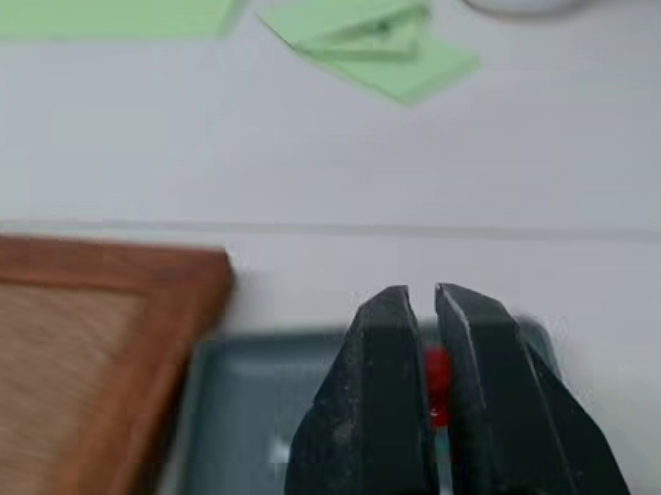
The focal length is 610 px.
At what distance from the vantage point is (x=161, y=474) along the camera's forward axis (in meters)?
0.152

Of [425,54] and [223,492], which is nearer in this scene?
[223,492]

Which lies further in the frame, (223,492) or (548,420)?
(223,492)

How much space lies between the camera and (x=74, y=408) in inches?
6.08

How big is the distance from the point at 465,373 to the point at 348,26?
11.01 inches

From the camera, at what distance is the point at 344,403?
0.069 meters

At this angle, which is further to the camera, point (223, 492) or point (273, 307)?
point (273, 307)

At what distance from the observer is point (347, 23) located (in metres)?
0.323

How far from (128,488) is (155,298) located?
56 millimetres

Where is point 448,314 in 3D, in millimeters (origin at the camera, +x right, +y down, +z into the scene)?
(17, 10, 87)

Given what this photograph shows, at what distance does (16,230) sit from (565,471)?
0.697ft

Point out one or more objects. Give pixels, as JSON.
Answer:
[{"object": "red pushpin", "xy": [434, 382]}]

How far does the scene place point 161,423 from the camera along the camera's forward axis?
15.0cm

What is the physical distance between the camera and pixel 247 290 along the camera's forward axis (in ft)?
0.638

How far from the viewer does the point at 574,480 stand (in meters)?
0.059

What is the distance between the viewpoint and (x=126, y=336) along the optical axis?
0.553 ft

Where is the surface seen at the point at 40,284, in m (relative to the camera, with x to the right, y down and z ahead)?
(-0.086, 0.011, 0.184)

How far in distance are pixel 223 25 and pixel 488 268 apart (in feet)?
0.737
